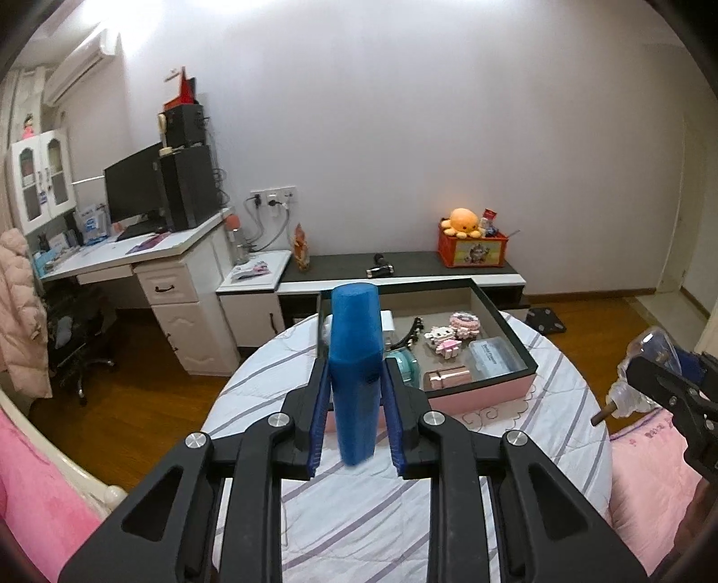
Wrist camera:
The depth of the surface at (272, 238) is 143.3 cm.
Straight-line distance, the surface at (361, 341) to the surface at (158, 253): 111.9 cm.
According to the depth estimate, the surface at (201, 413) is 108.2 cm from the camera.
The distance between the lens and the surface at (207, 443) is 6.5 cm.
